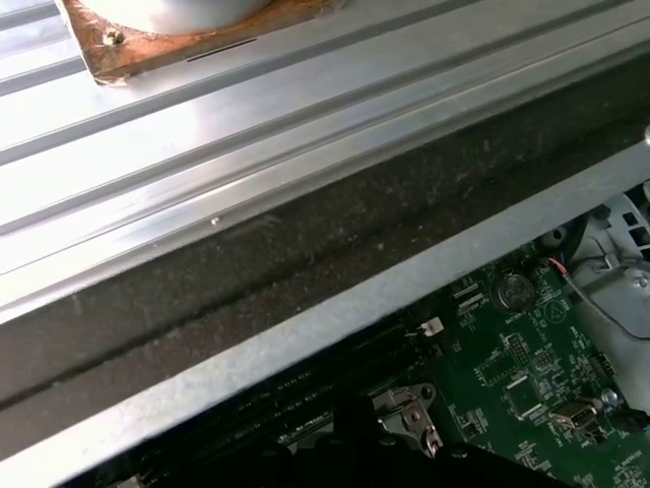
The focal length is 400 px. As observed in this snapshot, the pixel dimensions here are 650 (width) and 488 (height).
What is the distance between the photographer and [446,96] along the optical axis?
0.26 metres

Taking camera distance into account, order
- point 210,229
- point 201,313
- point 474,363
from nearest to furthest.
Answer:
point 201,313, point 474,363, point 210,229

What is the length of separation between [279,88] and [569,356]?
223 mm

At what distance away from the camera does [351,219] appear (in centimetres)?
5.1

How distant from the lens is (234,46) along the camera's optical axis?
0.24 metres

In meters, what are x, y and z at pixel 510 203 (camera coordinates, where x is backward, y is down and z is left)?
(-0.056, -0.006, -0.026)

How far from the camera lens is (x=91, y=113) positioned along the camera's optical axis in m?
0.23

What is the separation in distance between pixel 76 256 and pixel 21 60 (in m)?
0.12

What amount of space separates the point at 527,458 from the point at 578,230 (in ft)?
0.44

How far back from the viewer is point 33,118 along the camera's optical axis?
0.724 ft

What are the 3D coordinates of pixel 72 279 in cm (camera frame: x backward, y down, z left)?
(-20.8, 1.6, 13.2)

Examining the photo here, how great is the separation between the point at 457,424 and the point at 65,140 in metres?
0.26

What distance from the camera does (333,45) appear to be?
0.26 meters

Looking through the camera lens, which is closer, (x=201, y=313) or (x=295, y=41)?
(x=201, y=313)

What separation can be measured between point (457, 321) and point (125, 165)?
0.20 metres

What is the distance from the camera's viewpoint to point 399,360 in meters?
0.20

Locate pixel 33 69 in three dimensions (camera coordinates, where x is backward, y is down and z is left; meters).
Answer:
(-0.227, -0.103, 0.167)

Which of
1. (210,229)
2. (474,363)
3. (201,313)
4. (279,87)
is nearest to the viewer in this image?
(201,313)

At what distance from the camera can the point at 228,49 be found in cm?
24.4

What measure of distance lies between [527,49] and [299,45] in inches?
6.28

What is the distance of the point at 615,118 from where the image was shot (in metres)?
0.06

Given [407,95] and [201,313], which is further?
[407,95]

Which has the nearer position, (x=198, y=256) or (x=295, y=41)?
(x=198, y=256)
